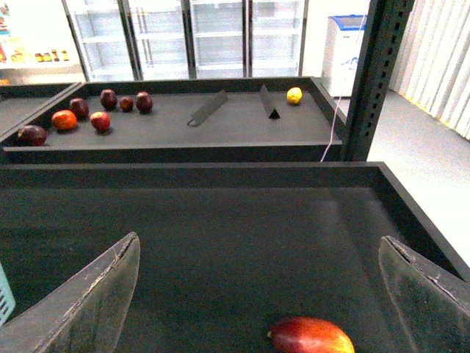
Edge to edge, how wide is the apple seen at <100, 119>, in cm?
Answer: 7.2 cm
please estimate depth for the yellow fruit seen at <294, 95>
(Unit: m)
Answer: 1.310 m
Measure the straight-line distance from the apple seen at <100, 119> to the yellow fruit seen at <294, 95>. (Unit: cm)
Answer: 82.7 cm
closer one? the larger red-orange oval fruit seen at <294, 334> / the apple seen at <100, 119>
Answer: The larger red-orange oval fruit
